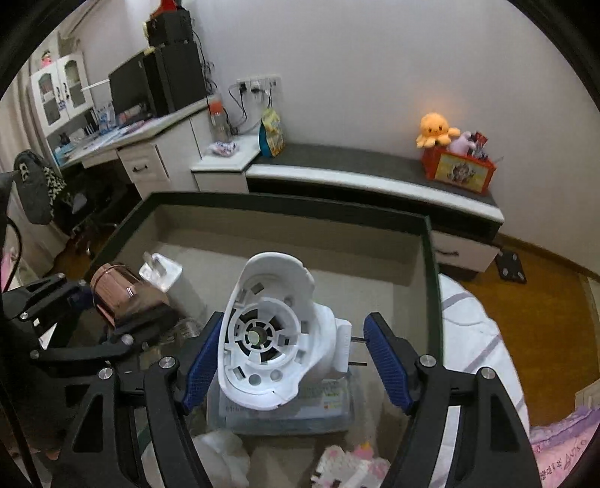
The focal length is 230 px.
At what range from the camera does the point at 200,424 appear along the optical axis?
11.6cm

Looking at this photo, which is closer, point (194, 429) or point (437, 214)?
point (194, 429)

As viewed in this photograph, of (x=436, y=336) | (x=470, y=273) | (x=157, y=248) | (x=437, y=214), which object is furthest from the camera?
(x=470, y=273)

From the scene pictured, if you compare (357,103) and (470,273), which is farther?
(470,273)

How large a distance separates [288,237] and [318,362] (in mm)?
137

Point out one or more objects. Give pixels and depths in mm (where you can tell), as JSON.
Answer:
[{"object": "low bench", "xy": [375, 169], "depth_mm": 903}, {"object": "pink block toy", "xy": [349, 469]}, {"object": "desk", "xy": [124, 139], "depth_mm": 724}, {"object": "clear lidded container", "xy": [285, 413]}]

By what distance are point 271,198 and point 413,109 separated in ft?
3.432

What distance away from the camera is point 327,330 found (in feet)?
0.298

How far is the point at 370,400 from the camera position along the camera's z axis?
124mm

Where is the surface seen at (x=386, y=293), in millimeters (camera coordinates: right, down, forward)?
(74, 30, 176)

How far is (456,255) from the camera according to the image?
2.859ft

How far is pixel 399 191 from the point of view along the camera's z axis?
792mm

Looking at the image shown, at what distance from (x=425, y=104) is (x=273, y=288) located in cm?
114.4

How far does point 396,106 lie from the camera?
0.823 metres

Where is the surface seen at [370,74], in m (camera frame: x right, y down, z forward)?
(0.332, -0.807, 0.746)

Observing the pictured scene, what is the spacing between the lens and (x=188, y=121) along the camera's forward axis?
0.869 meters

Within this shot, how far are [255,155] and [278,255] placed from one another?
3.409 ft

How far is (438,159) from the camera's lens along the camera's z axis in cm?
76.0
